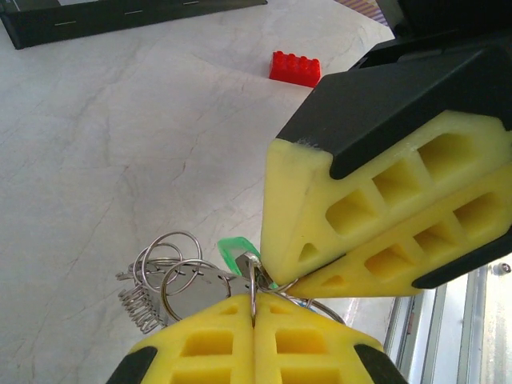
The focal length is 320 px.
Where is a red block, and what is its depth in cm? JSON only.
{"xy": [289, 68], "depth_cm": 39.6}
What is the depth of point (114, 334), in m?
0.23
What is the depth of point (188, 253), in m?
0.27
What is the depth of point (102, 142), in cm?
30.9
